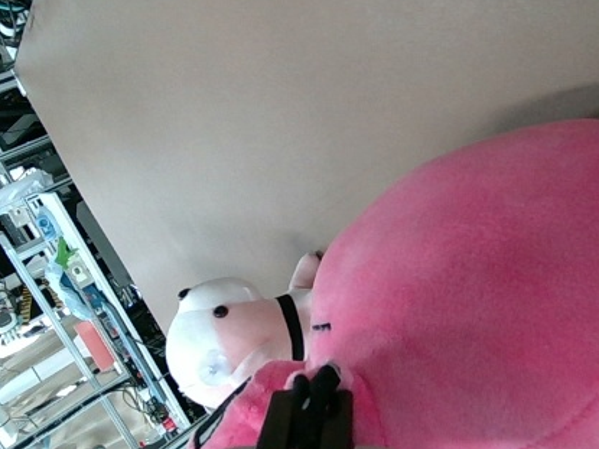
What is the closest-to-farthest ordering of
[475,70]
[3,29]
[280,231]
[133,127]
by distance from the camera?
[475,70] → [280,231] → [133,127] → [3,29]

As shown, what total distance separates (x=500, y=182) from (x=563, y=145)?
28 mm

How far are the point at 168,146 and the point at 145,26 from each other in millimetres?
191

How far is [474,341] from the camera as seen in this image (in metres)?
0.15

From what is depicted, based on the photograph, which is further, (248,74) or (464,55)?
(248,74)

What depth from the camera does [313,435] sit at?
0.450 ft

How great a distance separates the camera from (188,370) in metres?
0.46

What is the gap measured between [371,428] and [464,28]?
0.698 ft

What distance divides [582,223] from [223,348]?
0.34 m

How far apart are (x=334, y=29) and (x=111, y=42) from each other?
49.0 cm

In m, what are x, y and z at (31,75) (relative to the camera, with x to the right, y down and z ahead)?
(-0.645, -0.360, 1.397)

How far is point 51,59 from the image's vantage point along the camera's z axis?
1.12m

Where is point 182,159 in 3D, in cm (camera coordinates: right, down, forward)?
(-15.5, -8.7, 76.2)

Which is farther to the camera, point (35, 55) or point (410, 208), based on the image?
point (35, 55)

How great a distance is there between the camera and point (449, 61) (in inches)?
11.55

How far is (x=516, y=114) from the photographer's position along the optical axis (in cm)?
27.4

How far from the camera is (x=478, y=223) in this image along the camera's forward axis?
0.17 metres

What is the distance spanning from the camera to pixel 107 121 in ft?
3.29

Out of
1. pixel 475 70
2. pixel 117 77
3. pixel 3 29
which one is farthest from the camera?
pixel 3 29

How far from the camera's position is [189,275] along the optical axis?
1083 millimetres

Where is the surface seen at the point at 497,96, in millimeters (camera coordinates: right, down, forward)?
(102, -66, 279)

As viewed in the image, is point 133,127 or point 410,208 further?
point 133,127

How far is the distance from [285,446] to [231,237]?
629 millimetres
